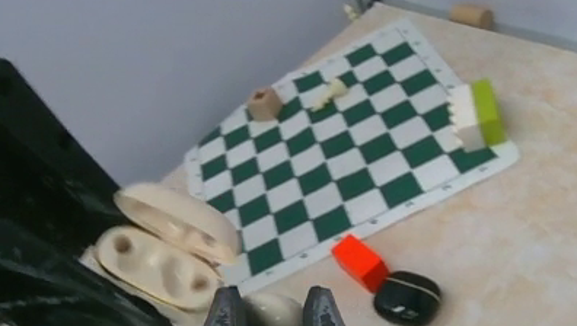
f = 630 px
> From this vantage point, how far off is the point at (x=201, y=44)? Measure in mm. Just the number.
853
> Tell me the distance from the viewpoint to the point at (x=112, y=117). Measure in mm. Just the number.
819
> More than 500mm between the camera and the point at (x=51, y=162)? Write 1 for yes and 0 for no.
0
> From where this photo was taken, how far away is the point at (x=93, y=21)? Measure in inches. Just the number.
30.4
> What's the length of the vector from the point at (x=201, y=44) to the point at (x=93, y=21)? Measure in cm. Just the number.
14.4
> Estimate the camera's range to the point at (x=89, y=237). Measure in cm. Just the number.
29.1
